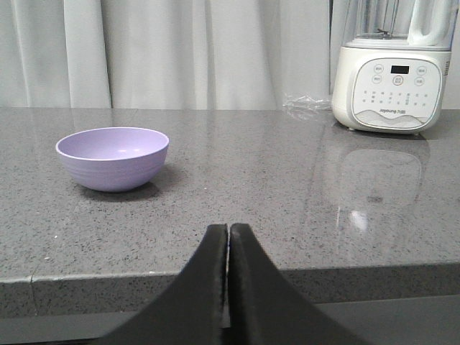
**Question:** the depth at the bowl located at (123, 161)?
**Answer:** Roughly 391 millimeters

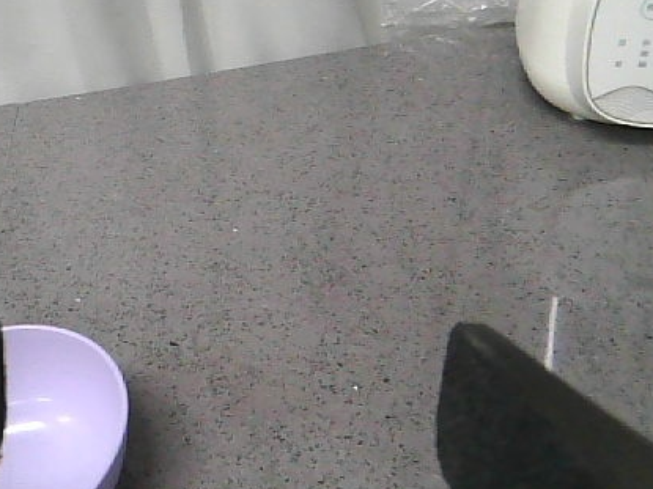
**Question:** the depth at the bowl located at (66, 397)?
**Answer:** Roughly 411 millimeters

